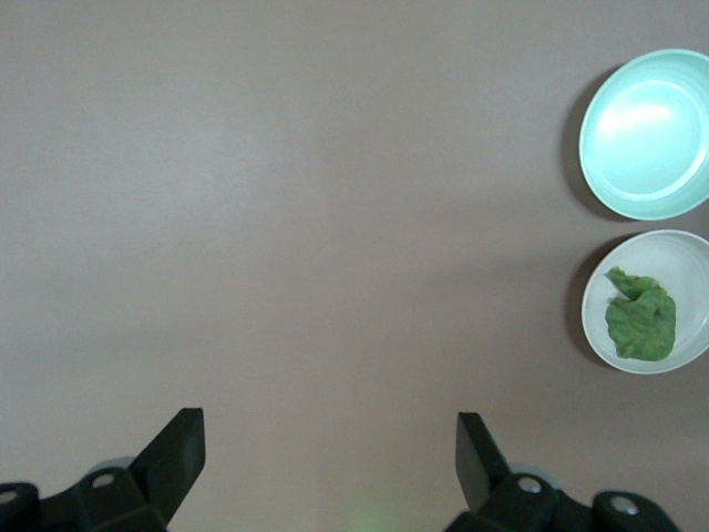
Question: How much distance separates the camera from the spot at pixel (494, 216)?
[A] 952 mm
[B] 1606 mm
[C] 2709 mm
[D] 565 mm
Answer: [D] 565 mm

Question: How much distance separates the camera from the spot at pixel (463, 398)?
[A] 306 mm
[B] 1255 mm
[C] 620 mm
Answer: [C] 620 mm

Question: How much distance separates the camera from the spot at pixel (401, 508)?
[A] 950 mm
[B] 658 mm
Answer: [B] 658 mm

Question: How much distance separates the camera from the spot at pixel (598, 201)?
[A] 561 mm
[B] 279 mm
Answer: [A] 561 mm

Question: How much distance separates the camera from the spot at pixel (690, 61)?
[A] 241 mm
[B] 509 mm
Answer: [B] 509 mm

